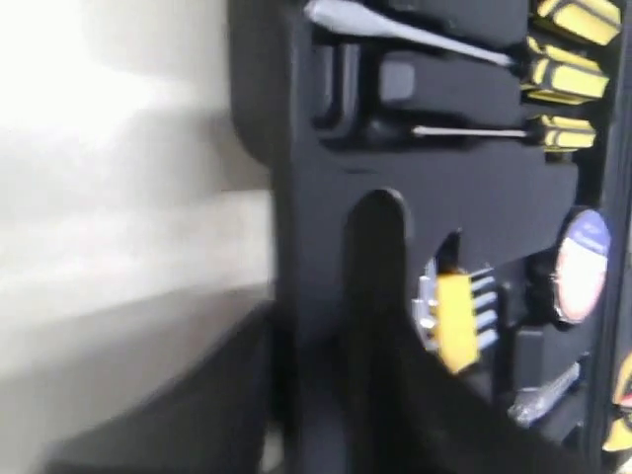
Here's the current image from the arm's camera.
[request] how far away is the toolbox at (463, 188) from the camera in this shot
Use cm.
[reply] around 15.1 centimetres
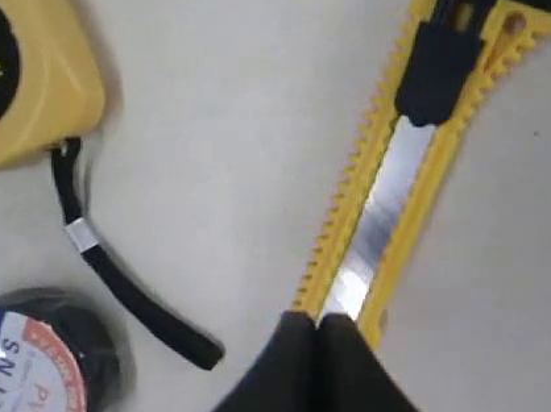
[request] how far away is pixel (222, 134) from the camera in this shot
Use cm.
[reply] around 18.5 centimetres
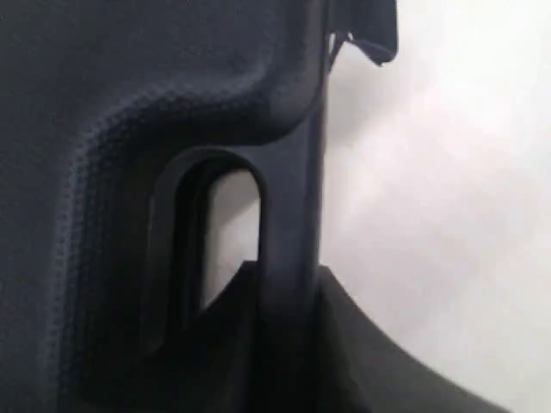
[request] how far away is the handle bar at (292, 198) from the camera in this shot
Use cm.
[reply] around 9.8 centimetres
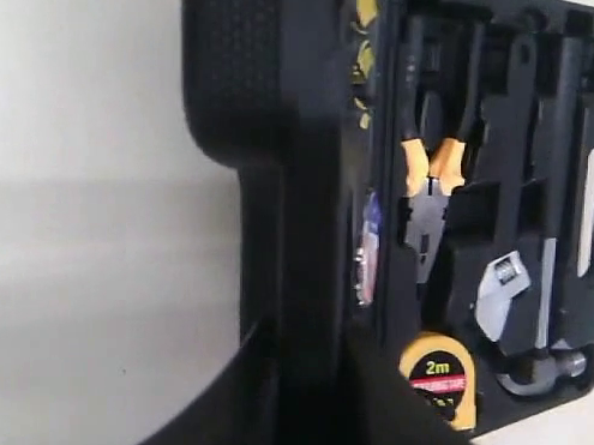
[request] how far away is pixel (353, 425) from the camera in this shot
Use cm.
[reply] around 9.3 centimetres
